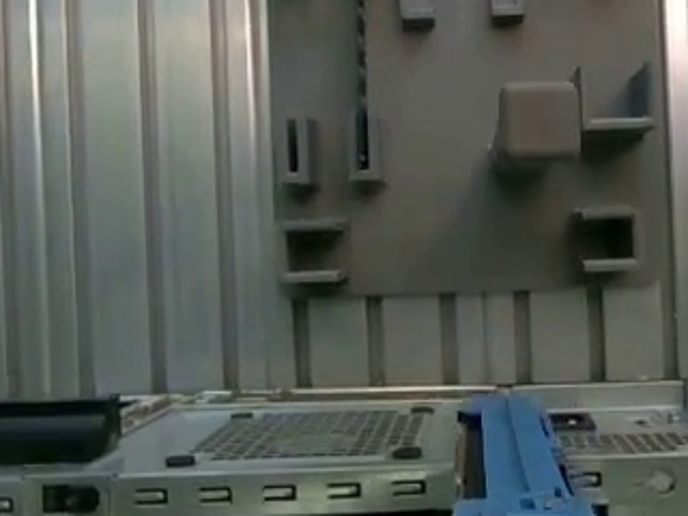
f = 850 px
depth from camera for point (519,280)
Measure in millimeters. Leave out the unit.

444

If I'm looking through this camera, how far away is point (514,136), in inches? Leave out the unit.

12.1

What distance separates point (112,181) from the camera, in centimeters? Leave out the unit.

48.2

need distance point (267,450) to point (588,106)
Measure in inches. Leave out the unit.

9.5

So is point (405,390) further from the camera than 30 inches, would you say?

No.

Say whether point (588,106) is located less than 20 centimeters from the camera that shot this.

No.

